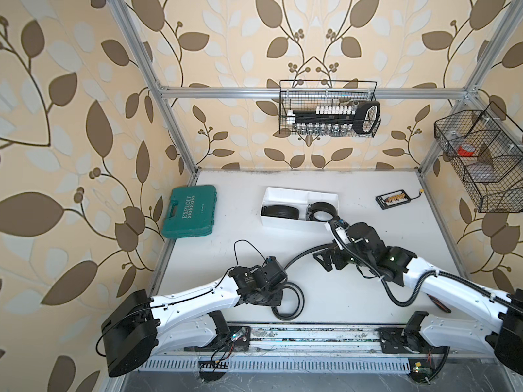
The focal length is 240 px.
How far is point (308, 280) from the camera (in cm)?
88.0
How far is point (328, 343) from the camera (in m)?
0.771
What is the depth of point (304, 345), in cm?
74.4
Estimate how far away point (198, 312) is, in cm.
49.5
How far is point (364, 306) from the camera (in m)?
0.822
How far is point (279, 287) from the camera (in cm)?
66.3
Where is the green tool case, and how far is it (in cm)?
(191, 213), 100.2 cm
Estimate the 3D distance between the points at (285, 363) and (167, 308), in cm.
44.4
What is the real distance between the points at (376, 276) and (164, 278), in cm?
74.9
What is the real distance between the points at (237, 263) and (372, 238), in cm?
37.5
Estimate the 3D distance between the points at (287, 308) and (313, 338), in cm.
12.1
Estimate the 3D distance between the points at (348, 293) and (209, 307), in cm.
51.3
